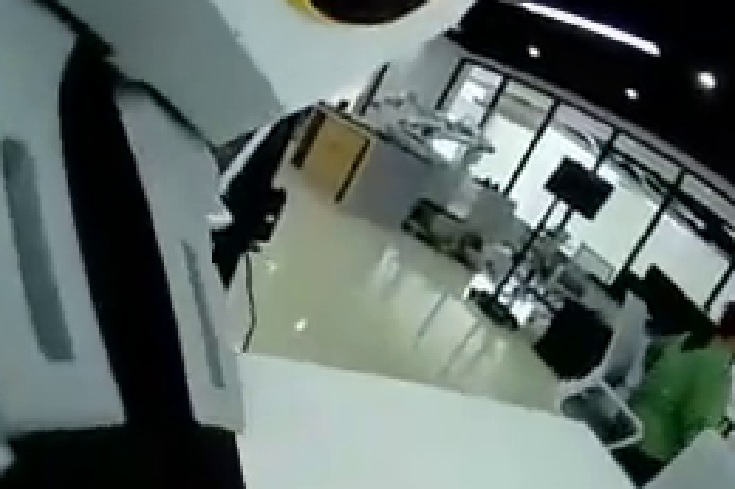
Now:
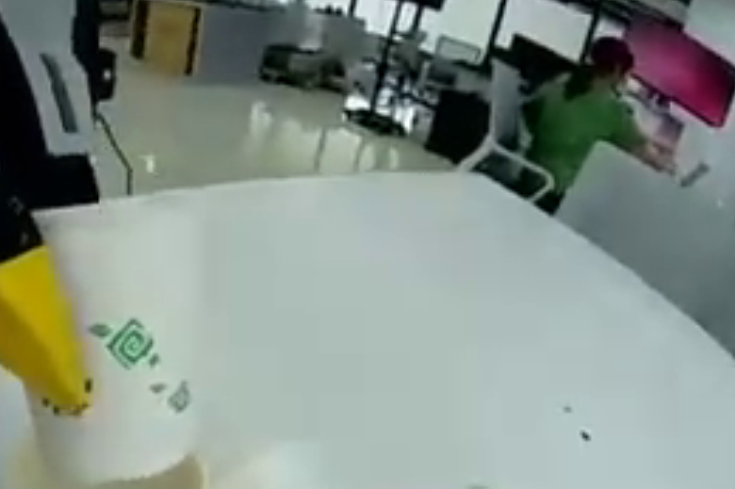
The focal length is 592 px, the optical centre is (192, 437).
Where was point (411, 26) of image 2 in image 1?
[558, 225]
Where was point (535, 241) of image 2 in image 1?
out of view
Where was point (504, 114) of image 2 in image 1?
[621, 347]
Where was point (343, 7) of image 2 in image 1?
[500, 184]
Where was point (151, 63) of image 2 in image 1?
[307, 176]
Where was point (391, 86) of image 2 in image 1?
[520, 277]
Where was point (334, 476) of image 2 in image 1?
out of view
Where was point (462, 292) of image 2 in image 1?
out of view
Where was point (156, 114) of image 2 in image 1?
[293, 228]
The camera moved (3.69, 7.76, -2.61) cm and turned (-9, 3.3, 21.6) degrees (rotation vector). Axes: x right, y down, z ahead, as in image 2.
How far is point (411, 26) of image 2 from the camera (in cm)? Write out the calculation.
Same point in image 1: (558, 225)
Lens distortion: too large to triangulate
Depth ≈ 380.6 cm
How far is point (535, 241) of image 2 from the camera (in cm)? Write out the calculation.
Same point in image 1: out of view, so can't triangulate
Depth ≈ 76.0 cm
